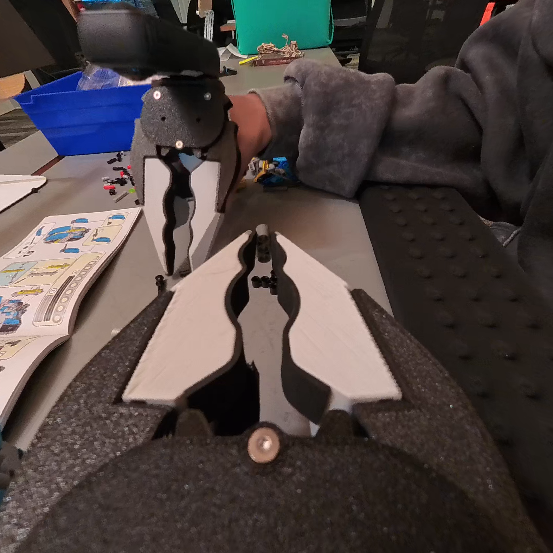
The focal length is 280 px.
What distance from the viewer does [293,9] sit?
106.1cm

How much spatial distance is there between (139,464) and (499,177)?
36.4cm

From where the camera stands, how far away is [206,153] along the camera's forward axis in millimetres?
229

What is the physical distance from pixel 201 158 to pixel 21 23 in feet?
1.400

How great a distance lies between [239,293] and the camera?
0.101 m

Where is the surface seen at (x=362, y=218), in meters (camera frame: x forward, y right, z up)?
(0.304, 0.092, 0.064)

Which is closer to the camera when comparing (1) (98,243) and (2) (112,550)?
(2) (112,550)

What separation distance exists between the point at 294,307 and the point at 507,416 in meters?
0.133

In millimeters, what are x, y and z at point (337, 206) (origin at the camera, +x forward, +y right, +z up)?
(324, 69, 82)

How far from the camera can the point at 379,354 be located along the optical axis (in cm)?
7.6

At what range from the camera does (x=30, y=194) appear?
40.5 cm

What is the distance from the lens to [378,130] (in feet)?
0.936

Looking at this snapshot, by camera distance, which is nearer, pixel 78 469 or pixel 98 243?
pixel 78 469

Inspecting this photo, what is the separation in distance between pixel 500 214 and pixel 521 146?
0.250ft

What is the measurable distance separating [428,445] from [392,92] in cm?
32.6

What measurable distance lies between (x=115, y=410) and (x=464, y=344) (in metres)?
0.188

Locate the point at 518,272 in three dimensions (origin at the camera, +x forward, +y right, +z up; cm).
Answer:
(21.2, 17.5, 0.4)

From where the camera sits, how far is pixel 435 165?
0.305 meters

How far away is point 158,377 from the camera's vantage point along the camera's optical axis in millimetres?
68

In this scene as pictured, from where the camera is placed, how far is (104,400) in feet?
0.206
